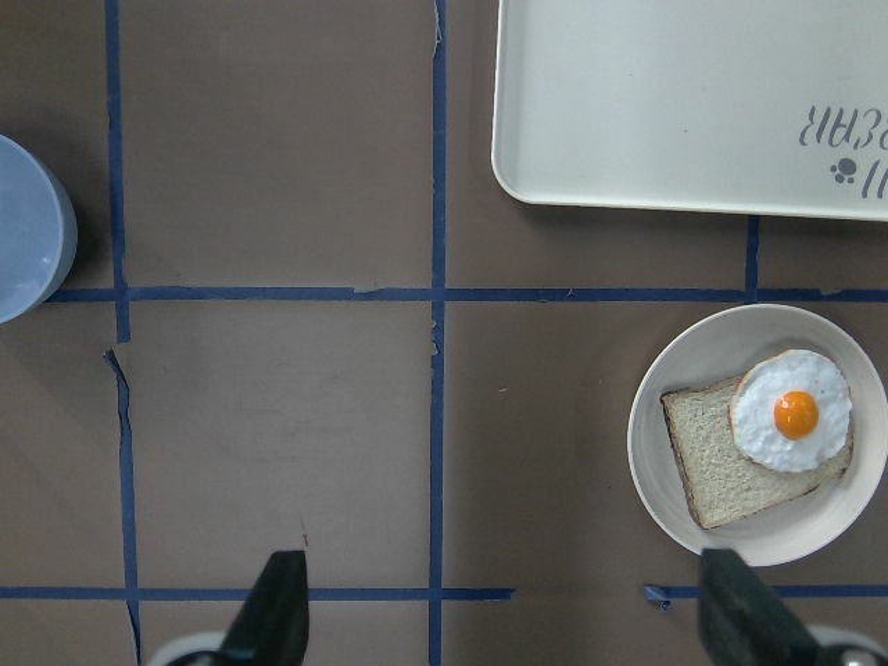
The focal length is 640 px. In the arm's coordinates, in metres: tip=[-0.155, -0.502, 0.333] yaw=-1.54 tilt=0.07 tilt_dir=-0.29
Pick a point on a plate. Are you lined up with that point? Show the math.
Plate: at (723, 346)
Going straight down, the gripper lands at: (457, 391)
Error right in the picture ≈ 0.202 m
Error up in the picture ≈ 0.033 m
Picture right, in the arm's axes = (cos(yaw), sin(yaw)) = (cos(-1.54), sin(-1.54)) = (0.031, -1.000)
Picture up, in the arm's axes = (-sin(yaw), cos(yaw)) = (1.000, 0.031)
Move = error right × picture right + error up × picture up = 0.202 × (0.031, -1.000) + 0.033 × (1.000, 0.031) = (0.039, -0.201) m
Target = tip + move = (-0.155, -0.502) + (0.039, -0.201) = (-0.116, -0.703) m
Distance to move = √(0.039² + (-0.201)²) = 0.205 m
Lined up (within 0.02 m)? 0.205 ≥ 0.02, so no
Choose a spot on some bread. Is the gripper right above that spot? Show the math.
Bread: at (729, 486)
Going straight down, the gripper lands at: (457, 391)
Error right in the picture ≈ 0.204 m
Error up in the picture ≈ -0.073 m
Picture right, in the arm's axes = (cos(yaw), sin(yaw)) = (cos(-1.54), sin(-1.54)) = (0.031, -1.000)
Picture up, in the arm's axes = (-sin(yaw), cos(yaw)) = (1.000, 0.031)
Move = error right × picture right + error up × picture up = 0.204 × (0.031, -1.000) + (-0.073) × (1.000, 0.031) = (-0.067, -0.206) m
Target = tip + move = (-0.155, -0.502) + (-0.067, -0.206) = (-0.222, -0.708) m
Distance to move = √((-0.067)² + (-0.206)²) = 0.217 m
Lined up (within 0.02 m)? 0.217 ≥ 0.02, so no
